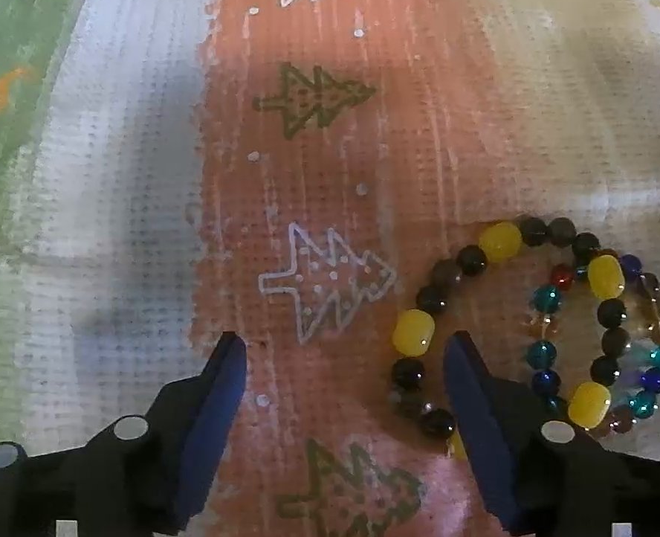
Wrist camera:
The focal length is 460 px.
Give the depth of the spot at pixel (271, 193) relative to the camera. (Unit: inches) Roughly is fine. 6 in or so.
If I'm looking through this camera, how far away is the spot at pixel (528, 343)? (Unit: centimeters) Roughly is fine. 13 cm.
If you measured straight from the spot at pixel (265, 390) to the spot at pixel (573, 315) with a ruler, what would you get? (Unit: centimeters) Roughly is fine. I get 10 cm.
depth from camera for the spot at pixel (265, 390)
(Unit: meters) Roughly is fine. It's about 0.13 m away.
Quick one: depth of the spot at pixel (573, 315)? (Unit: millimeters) Roughly 134 mm.
